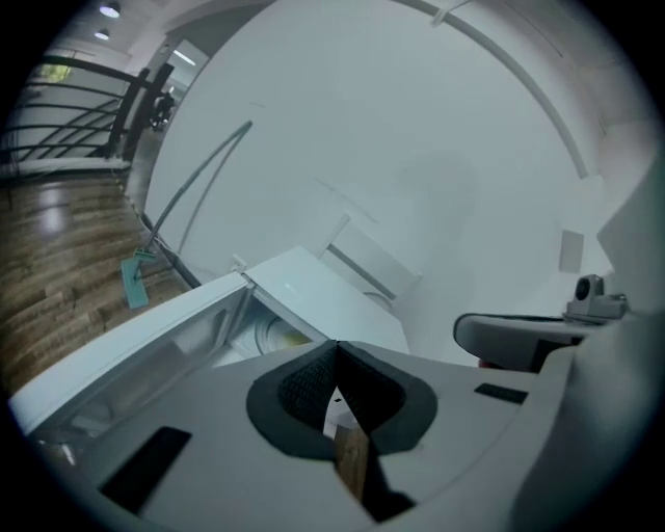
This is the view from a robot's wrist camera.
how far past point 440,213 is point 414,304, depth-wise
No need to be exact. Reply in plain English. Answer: Point 414,304 is farther by 10 cm.
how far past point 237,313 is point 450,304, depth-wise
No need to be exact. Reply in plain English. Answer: Point 450,304 is farther by 27 cm.
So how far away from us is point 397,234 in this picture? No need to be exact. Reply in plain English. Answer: Roughly 51 cm.
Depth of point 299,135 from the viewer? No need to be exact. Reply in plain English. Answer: 46 cm.
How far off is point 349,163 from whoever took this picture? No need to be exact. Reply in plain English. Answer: That's 47 cm.
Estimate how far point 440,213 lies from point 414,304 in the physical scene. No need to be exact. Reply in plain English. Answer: Somewhere around 36 cm.
